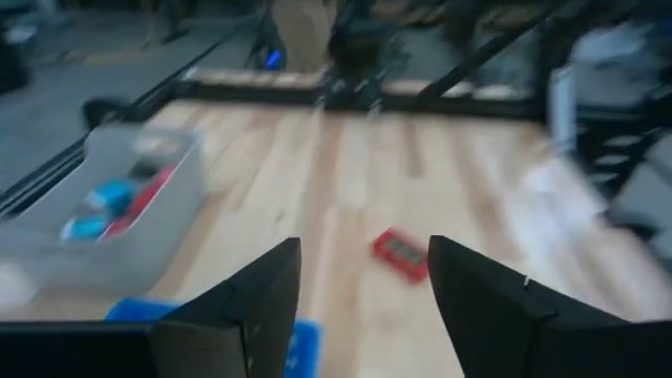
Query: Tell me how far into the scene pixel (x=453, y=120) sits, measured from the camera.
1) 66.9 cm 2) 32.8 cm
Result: 1
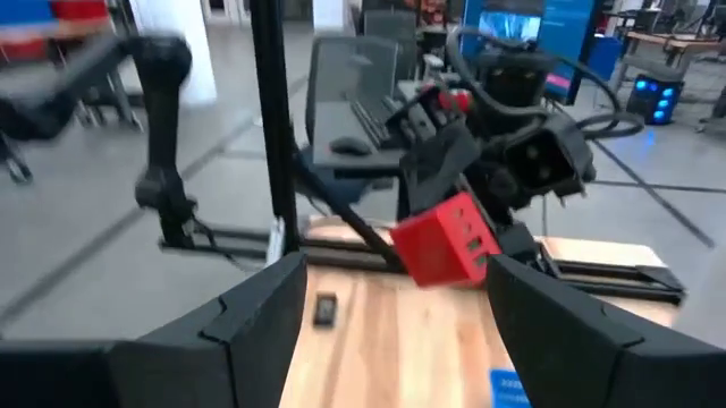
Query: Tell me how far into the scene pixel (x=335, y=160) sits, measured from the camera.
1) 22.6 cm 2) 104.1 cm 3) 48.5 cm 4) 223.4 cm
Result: 2
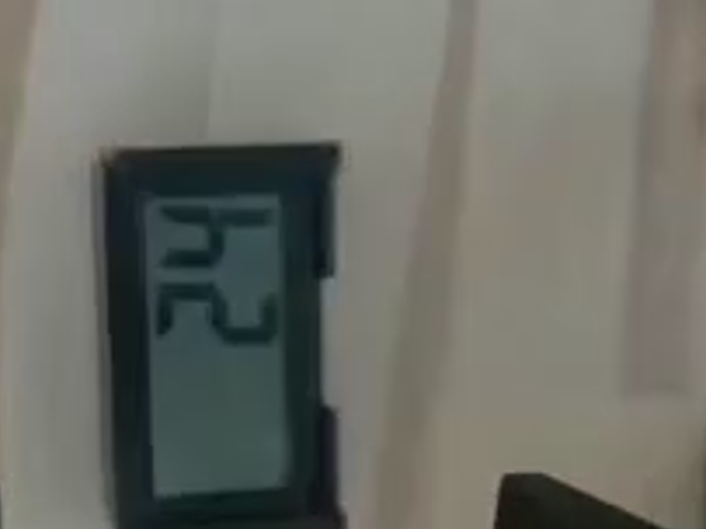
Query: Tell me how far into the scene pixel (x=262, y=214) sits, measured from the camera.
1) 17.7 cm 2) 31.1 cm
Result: 1
